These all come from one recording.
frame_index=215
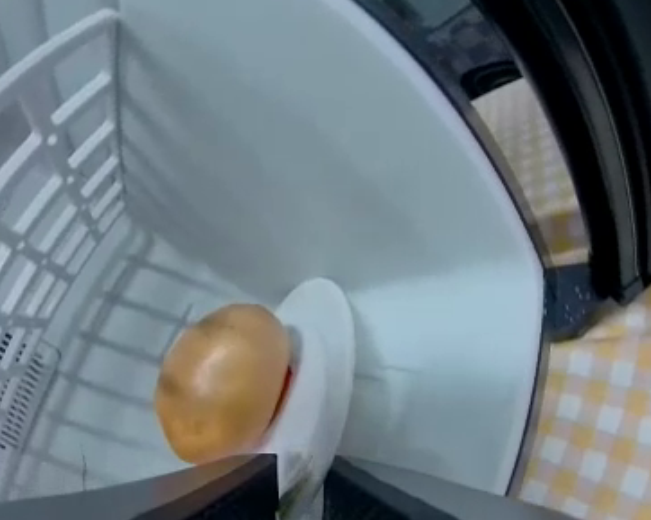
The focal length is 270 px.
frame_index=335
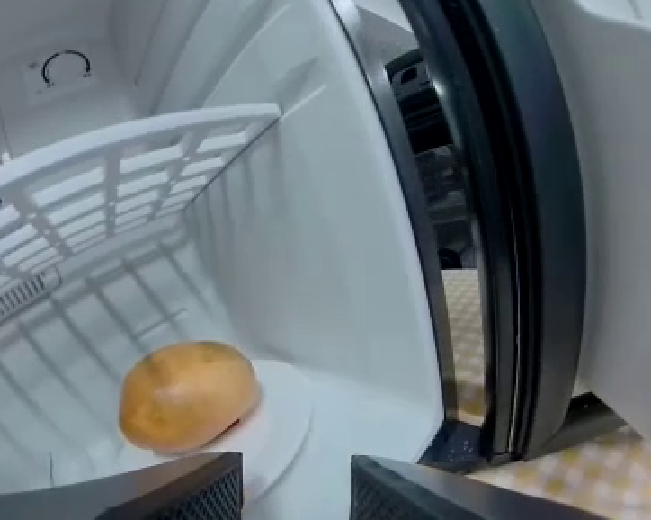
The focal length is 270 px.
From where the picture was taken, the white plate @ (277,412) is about 6.5 inches away.
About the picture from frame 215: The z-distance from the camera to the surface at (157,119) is 4.0 inches.
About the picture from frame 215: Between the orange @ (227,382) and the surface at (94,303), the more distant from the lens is the surface at (94,303).
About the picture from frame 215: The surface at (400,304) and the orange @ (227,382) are 3.7 inches apart.
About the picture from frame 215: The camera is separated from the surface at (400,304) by 5.5 inches.
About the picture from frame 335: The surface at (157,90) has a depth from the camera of 7.5 inches.
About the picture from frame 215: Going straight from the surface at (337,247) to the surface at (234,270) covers 4.0 inches.
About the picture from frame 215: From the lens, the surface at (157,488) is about 2.0 inches away.
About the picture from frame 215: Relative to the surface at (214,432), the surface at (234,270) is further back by 3.7 inches.
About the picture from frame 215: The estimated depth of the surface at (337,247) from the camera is 5.4 inches.
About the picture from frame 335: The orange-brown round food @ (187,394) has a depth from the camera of 5.3 inches.
